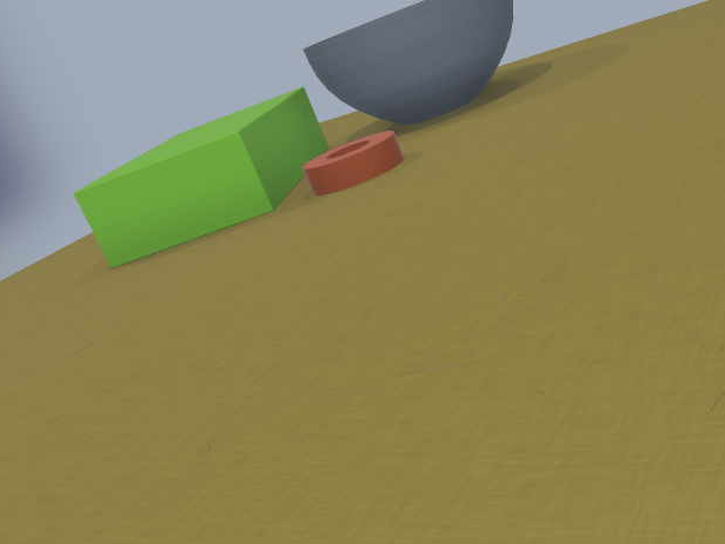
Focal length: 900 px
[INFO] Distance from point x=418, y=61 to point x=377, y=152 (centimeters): 12.9
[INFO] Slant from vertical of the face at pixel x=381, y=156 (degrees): 0
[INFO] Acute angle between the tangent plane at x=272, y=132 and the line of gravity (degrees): 0
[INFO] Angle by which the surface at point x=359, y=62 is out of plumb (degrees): 11
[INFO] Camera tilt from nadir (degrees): 75
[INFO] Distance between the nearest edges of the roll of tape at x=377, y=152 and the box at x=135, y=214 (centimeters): 2.6
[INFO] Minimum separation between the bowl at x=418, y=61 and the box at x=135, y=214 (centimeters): 2.2
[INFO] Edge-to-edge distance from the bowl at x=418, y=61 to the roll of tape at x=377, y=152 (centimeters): 7.5
